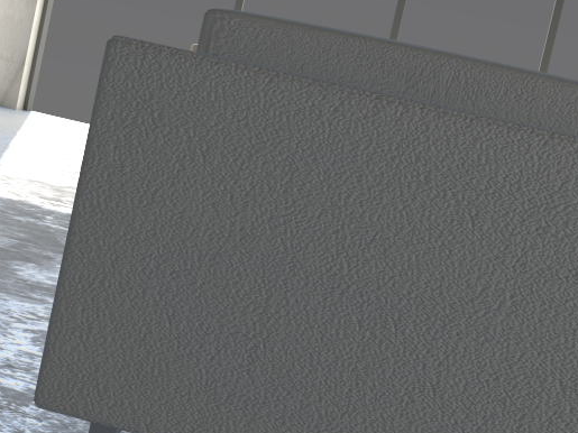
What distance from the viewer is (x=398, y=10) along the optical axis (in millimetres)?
6279

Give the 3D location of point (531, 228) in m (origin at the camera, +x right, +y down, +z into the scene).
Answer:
(0.26, 0.01, 1.06)

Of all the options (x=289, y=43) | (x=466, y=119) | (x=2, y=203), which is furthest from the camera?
(x=2, y=203)

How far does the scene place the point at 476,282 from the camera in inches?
42.3

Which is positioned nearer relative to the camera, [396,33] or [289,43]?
[289,43]

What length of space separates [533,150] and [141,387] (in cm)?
51

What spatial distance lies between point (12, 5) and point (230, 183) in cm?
577

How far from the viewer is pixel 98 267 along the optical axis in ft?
3.69

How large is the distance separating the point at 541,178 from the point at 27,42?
5.85 metres

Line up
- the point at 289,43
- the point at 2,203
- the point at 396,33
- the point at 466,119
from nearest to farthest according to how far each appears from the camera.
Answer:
the point at 466,119 → the point at 289,43 → the point at 2,203 → the point at 396,33

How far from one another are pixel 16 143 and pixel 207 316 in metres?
3.91

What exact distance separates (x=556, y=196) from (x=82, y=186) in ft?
1.70

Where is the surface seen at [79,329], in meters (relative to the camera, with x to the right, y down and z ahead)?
(-0.24, 0.13, 1.14)

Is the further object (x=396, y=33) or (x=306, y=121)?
(x=396, y=33)

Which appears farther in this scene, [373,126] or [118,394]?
[118,394]

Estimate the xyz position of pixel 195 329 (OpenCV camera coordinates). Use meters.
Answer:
(-0.10, 0.13, 1.12)

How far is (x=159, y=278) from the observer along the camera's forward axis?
112 cm

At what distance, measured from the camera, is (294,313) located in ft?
3.62

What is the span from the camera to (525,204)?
1058 millimetres

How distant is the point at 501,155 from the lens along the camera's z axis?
106 centimetres

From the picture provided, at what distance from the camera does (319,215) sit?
109 centimetres

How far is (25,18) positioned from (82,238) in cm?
566

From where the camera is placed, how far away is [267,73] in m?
1.08
